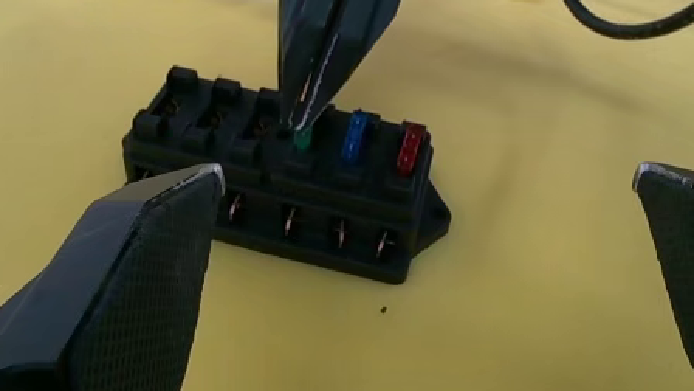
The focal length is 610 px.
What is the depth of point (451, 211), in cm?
20.9
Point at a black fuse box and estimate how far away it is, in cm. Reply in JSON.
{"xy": [338, 197], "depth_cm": 17.7}
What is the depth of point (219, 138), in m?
0.186
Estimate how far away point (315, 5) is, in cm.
16.9
